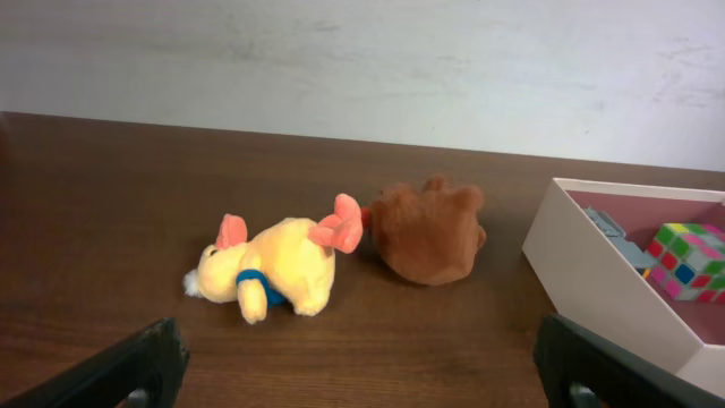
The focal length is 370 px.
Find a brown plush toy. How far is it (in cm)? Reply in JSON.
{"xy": [428, 234], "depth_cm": 32.5}
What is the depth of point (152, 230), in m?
0.382
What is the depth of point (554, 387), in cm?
8.8
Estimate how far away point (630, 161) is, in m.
0.667
